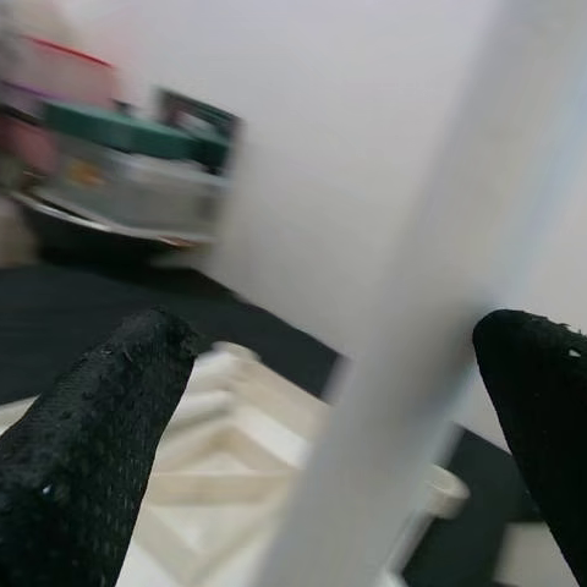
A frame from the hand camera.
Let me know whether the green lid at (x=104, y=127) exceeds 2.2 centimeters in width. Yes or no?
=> yes
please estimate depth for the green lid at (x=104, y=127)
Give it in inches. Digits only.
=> 31.9
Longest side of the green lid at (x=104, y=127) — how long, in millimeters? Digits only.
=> 249
